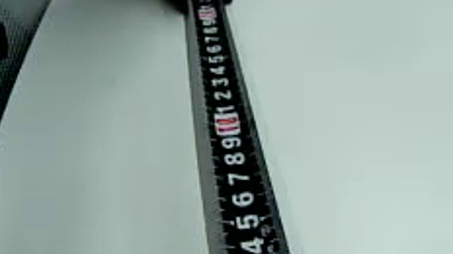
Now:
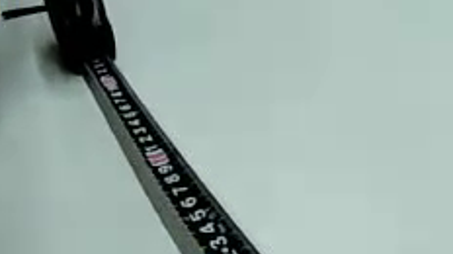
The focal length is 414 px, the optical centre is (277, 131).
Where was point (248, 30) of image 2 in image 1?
[400, 9]
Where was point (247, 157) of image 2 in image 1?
[349, 188]
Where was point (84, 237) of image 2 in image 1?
[107, 228]
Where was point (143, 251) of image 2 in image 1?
out of view
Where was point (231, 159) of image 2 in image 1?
[328, 184]
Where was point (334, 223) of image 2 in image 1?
out of view
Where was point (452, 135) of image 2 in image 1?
out of view
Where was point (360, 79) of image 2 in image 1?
out of view
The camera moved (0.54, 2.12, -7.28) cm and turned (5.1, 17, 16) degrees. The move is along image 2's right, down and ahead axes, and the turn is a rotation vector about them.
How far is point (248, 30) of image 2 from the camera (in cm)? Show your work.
Same point in image 1: (400, 9)
Lens distortion: too large to triangulate
Depth by eye ≈ 34.2 cm
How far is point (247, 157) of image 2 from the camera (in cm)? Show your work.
Same point in image 1: (349, 188)
Lens distortion: small
Without the rotation = (349, 188) rotated by (-5.1, -17, -16) degrees = (245, 220)
Shift in y = 220 − 157 = 63 px
Pixels from centre = 220 − 131 = 89 px
Depth = (focal length × move down − pixels from centre × move ahead) ÷ shift = (414 × 2.12 − 89 × (-7.28)) ÷ 63 = (877.68 − (-647.92)) ÷ 63 = 1525.6 ÷ 63 = 24.2 cm
